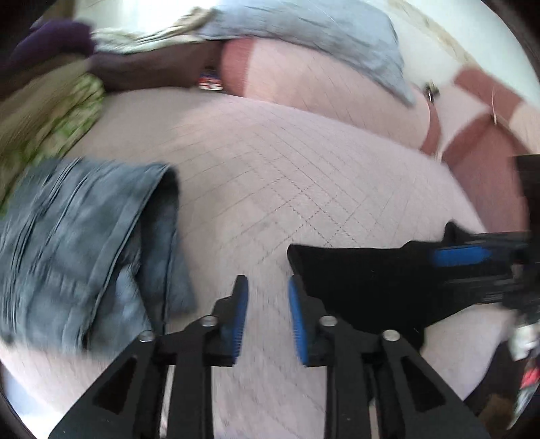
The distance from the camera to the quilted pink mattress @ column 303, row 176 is 29.9 cm.
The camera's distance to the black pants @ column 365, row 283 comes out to 19.5 cm.
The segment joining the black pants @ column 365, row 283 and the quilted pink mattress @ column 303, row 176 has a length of 17.7 cm.
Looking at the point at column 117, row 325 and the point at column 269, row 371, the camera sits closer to the point at column 117, row 325.
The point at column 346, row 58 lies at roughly 40.9 cm from the camera.
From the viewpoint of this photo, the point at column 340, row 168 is 33.6 cm away.
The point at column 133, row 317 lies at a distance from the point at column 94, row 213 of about 9.0 cm.
